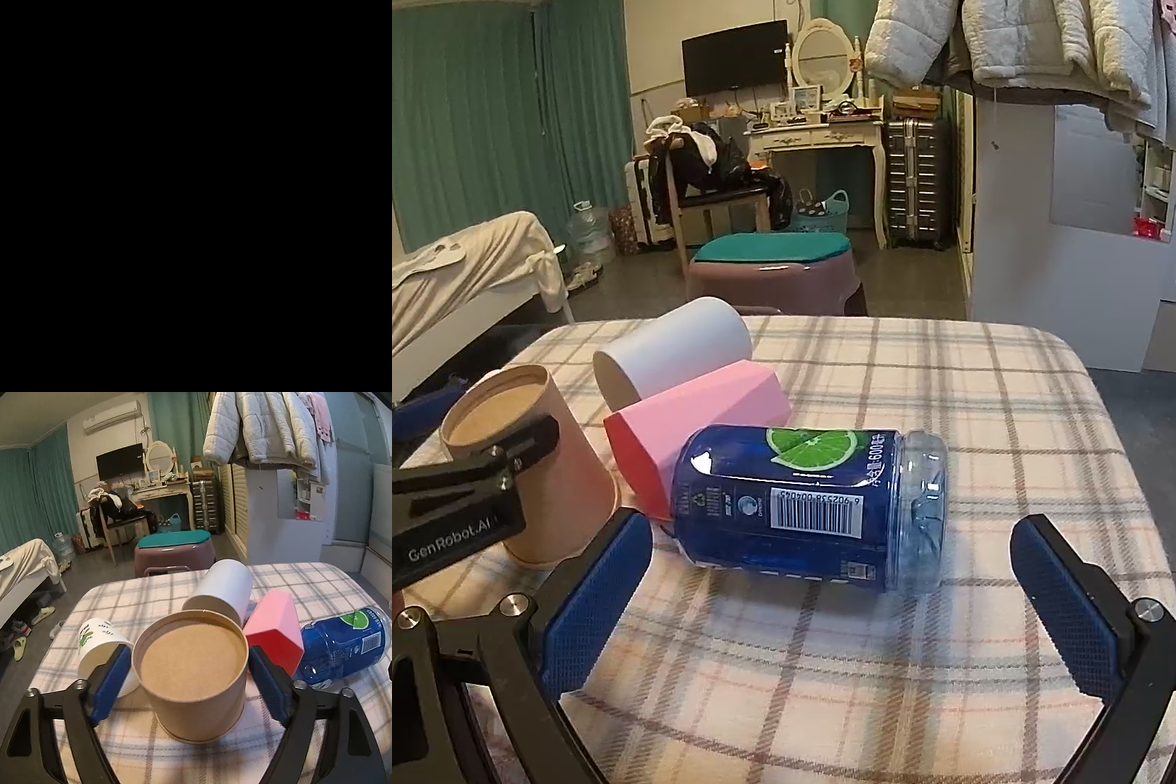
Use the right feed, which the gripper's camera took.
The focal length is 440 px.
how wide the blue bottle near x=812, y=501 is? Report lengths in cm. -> 6
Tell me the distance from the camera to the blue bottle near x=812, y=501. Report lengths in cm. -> 15
